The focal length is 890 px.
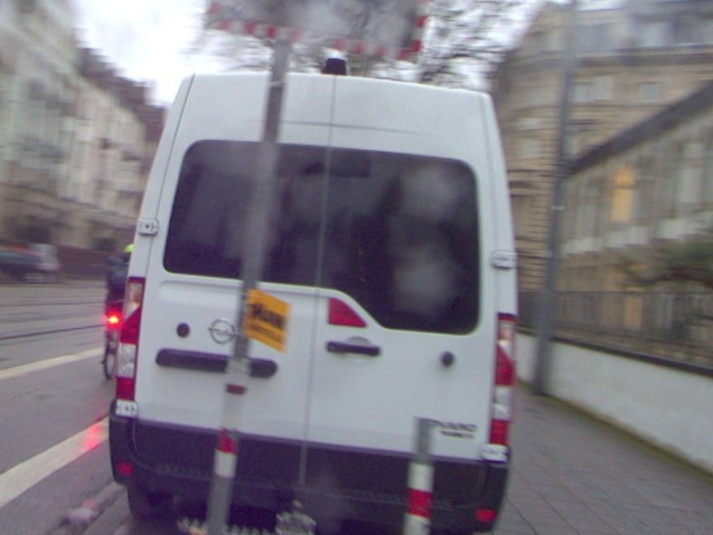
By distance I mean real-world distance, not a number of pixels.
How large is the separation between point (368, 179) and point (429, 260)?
56cm

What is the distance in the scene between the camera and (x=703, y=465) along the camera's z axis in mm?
9686

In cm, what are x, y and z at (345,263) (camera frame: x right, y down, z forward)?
(-6, -2, 441)

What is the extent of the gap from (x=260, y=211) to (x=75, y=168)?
69.2 meters

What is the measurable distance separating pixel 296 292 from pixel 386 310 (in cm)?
46

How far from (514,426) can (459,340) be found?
49 cm

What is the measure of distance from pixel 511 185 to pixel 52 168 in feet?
207

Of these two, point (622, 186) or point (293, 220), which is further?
point (622, 186)

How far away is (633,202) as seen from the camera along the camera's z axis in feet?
111

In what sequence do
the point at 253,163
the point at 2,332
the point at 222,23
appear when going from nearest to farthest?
1. the point at 222,23
2. the point at 253,163
3. the point at 2,332

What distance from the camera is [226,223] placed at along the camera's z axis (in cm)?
437

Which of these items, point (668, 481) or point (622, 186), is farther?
point (622, 186)

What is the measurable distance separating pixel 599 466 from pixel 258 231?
229 inches

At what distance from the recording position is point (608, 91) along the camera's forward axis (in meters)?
54.1

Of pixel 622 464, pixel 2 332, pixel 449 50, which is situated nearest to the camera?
pixel 449 50

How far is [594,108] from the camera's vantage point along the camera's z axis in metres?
54.2

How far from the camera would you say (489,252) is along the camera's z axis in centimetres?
459

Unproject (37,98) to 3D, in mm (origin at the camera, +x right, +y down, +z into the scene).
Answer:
(-21403, -10941, 57112)

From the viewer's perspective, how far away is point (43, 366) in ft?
36.1

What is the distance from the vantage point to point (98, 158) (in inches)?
2975

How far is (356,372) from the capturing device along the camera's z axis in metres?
4.44

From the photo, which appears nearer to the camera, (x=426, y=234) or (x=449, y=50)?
(x=449, y=50)

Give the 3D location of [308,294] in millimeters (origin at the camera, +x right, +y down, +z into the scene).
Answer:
(-248, 129, 4480)
